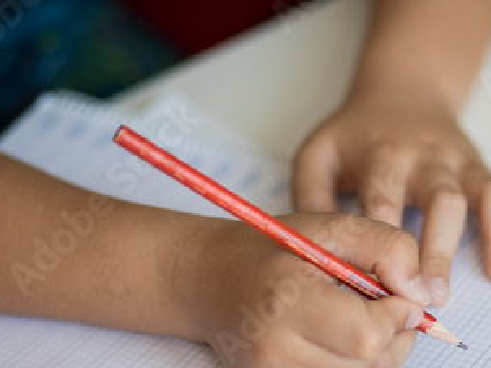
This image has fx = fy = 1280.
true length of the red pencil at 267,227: 6.5 inches.
